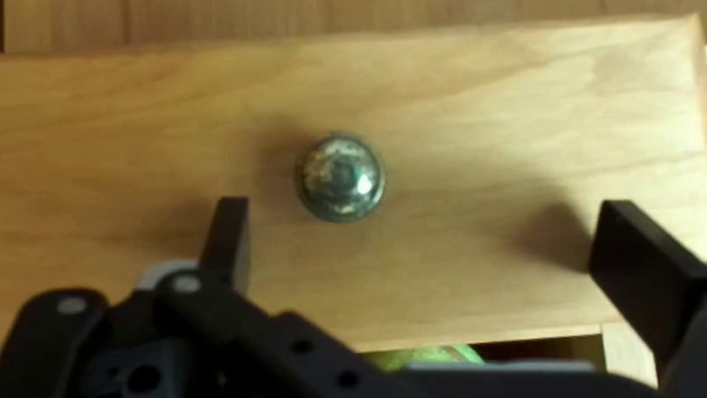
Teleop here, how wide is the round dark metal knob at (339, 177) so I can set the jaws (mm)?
22 mm

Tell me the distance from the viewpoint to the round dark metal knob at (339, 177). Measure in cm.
15.9 cm

